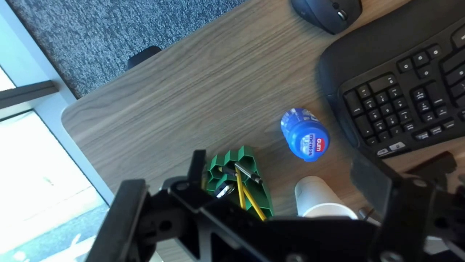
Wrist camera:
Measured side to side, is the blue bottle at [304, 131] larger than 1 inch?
yes
